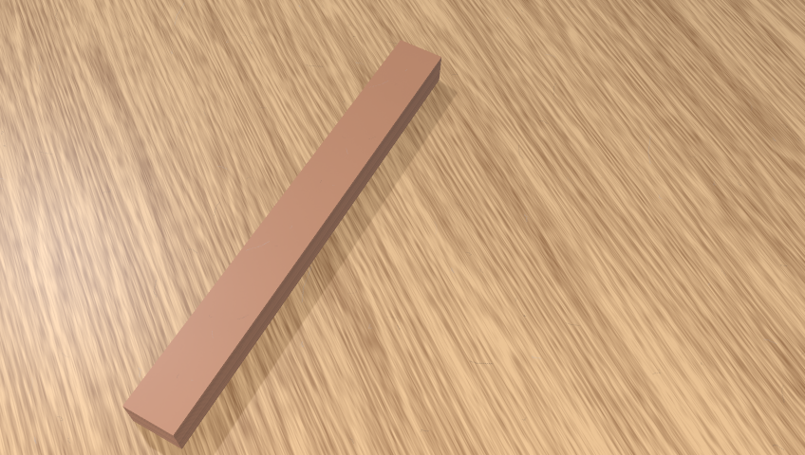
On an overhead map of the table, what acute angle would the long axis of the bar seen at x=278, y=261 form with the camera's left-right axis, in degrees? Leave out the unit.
62
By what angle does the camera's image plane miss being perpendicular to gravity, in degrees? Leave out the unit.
32
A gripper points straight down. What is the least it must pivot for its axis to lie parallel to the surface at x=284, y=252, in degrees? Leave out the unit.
90
